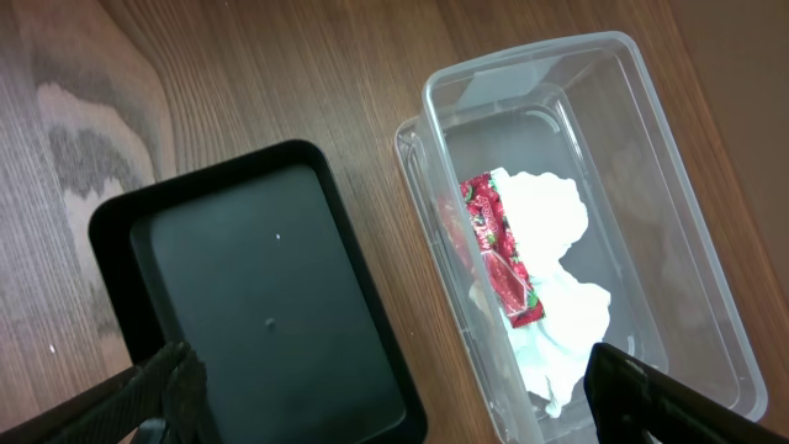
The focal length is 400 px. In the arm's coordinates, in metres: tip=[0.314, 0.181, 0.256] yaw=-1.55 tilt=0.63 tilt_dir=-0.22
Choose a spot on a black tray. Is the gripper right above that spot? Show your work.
Black tray: at (234, 267)
Going straight down, the gripper lands at: (342, 305)
Offset right in the image ~ -0.094 m
Offset up in the image ~ 0.033 m
Image right, in the arm's axes = (cos(yaw), sin(yaw)) = (cos(-1.55), sin(-1.55)) = (0.021, -1.000)
Image up, in the arm's axes = (-sin(yaw), cos(yaw)) = (1.000, 0.021)
Move = offset right * image right + offset up * image up = -0.094 * (0.021, -1.000) + 0.033 * (1.000, 0.021) = (0.031, 0.095) m
Target = tip + move = (0.314, 0.181) + (0.031, 0.095) = (0.345, 0.276) m
Distance to move = sqrt(0.031**2 + 0.095**2) = 0.100 m
Lined up (within 0.02 m)? 0.100 >= 0.02, so no
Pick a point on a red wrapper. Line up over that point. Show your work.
Red wrapper: at (508, 275)
Going straight down, the gripper lands at: (342, 305)
Offset right in the image ~ 0.140 m
Offset up in the image ~ 0.026 m
Image right, in the arm's axes = (cos(yaw), sin(yaw)) = (cos(-1.55), sin(-1.55)) = (0.021, -1.000)
Image up, in the arm's axes = (-sin(yaw), cos(yaw)) = (1.000, 0.021)
Move = offset right * image right + offset up * image up = 0.140 * (0.021, -1.000) + 0.026 * (1.000, 0.021) = (0.029, -0.139) m
Target = tip + move = (0.314, 0.181) + (0.029, -0.139) = (0.343, 0.042) m
Distance to move = sqrt(0.029**2 + (-0.139)**2) = 0.142 m
Lined up before moving (within 0.02 m)? 0.142 >= 0.02, so no
